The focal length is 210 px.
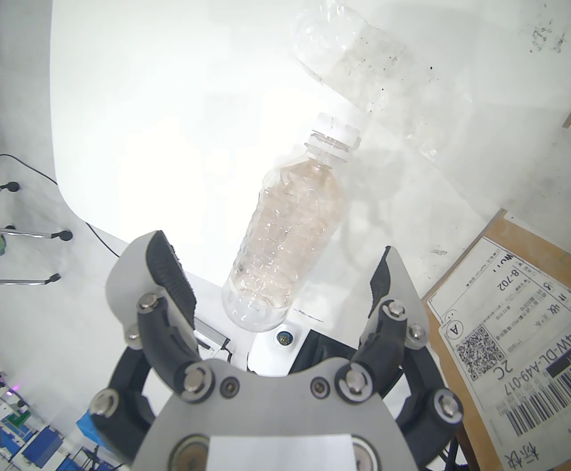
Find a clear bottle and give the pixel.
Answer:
(291, 231)

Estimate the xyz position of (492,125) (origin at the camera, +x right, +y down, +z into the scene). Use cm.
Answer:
(15.3, -8.0, 13.9)

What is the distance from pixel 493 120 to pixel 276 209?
16.7cm

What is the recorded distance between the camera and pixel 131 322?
0.08m

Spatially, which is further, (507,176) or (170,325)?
(507,176)

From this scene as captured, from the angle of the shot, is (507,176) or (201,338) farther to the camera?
(201,338)

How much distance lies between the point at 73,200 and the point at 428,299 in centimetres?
42.7

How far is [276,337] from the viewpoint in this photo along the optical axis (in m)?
0.67

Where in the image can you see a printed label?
(512, 330)

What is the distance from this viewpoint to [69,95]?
0.20m

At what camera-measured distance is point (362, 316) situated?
0.767 feet

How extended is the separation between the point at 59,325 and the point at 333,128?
2569mm

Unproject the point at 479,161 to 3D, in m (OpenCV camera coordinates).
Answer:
(0.151, -0.057, 0.150)

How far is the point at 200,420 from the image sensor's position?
51 mm

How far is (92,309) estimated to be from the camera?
57.57 inches

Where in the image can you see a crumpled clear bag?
[353,58]

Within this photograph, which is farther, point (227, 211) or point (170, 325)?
point (227, 211)

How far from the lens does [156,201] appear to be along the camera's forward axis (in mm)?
231

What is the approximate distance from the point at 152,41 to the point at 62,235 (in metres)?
1.54

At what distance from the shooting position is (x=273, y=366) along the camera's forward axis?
2.392ft
